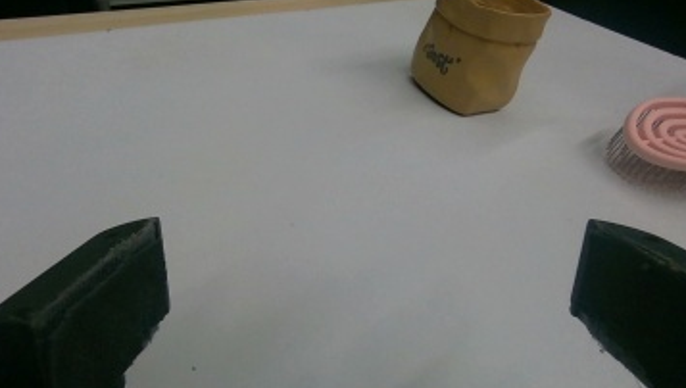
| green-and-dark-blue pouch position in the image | not in view |
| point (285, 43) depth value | 368 mm |
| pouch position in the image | (477, 47) |
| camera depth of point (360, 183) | 243 mm |
